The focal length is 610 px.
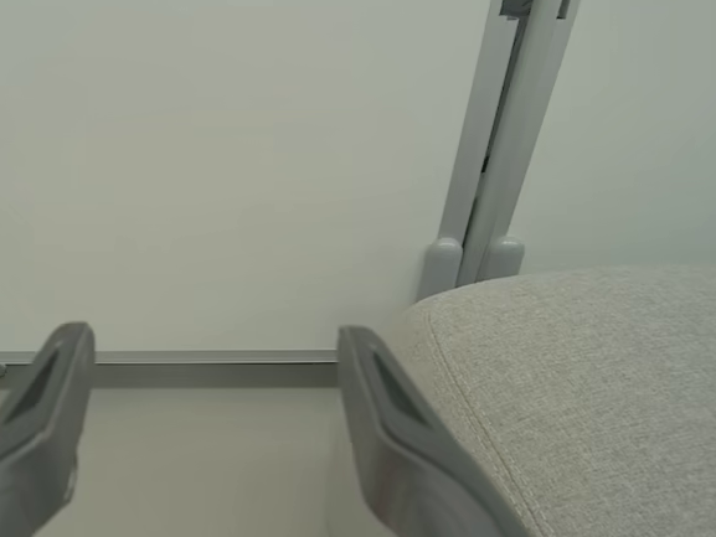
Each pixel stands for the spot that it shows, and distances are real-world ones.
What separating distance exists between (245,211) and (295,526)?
0.34 m

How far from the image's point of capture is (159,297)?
0.68 m

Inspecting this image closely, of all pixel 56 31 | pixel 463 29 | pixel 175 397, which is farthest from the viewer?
pixel 175 397

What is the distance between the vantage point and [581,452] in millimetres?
311

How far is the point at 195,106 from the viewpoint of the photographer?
0.58 m

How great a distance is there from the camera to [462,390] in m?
0.36

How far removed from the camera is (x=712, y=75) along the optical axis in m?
0.70

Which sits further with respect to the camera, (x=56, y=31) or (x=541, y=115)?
(x=541, y=115)

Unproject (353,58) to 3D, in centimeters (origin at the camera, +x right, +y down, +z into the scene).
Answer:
(-0.6, -19.9, 60.3)

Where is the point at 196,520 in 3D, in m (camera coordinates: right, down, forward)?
(-0.166, 0.269, 0.616)

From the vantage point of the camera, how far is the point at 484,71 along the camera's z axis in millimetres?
643

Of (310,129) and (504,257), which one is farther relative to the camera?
(504,257)

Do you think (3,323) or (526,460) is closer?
(526,460)

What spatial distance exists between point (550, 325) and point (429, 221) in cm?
33.3

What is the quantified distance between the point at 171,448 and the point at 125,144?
0.36 meters

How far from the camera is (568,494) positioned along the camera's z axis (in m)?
0.30

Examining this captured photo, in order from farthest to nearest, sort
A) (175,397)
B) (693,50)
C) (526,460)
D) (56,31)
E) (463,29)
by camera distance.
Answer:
(175,397) > (693,50) > (463,29) > (56,31) > (526,460)

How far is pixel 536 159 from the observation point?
0.70 metres

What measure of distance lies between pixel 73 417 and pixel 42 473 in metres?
0.01

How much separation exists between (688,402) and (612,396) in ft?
0.10

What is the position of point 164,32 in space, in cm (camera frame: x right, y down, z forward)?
(-17.6, -22.0, 54.4)

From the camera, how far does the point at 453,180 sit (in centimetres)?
69.5

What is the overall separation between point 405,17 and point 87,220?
14.72 inches
